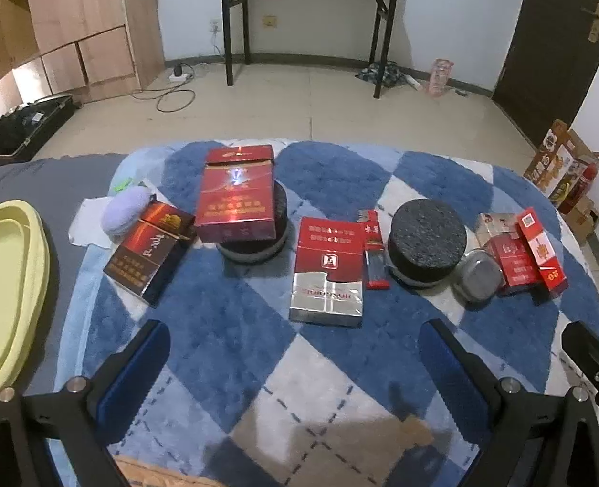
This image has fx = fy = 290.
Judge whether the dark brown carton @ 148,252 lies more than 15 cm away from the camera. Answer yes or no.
yes
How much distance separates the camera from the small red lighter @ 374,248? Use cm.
about 26.0 cm
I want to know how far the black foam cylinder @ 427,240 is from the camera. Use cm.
about 21.7 cm
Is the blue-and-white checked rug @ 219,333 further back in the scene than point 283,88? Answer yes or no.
no
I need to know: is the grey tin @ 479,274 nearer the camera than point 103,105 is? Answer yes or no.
yes
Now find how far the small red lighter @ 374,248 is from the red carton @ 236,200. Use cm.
about 13.1 cm
